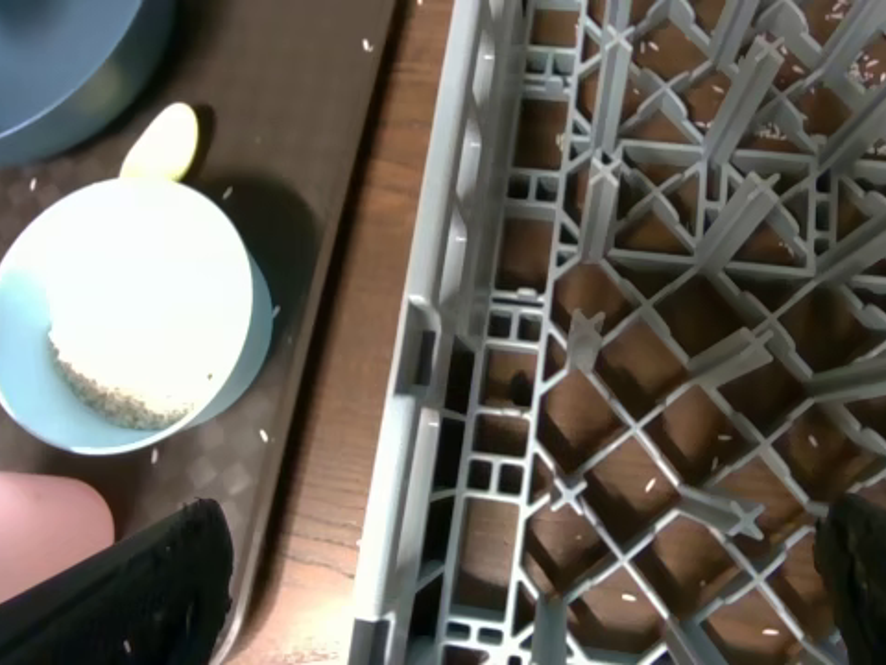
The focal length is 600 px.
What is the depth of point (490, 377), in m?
0.275
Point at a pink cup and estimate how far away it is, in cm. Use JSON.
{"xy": [21, 525], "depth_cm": 22.5}
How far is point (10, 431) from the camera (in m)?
0.291
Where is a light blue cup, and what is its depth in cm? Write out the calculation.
Position in the image: (135, 224)
Edge pixels: (61, 199), (176, 431)
Apparent span = sqrt((176 - 61)^2 + (431 - 199)^2) = 259 px
True span ≈ 11.3 cm
Distance from the camera = focal length * true span / apparent span = 600 * 11.3 / 259 = 26.2 cm
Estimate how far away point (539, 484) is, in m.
0.265
